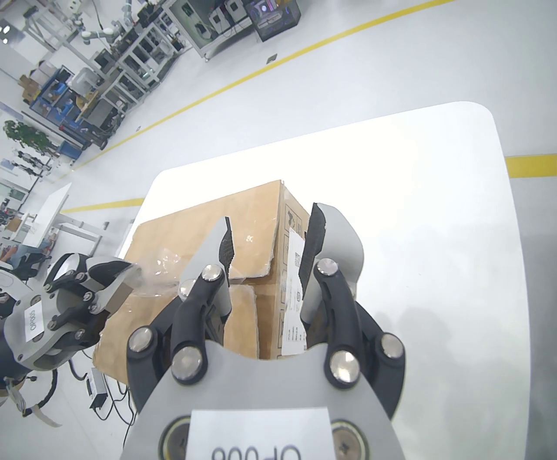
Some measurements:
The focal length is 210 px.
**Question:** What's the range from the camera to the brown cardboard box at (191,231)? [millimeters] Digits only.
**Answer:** 289

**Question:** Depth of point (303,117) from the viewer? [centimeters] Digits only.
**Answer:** 144.1

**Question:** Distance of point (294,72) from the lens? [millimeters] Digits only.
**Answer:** 1733

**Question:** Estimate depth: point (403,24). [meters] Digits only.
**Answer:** 1.324

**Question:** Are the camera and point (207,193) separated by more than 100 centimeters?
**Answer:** No.

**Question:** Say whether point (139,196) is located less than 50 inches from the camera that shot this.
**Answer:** No.

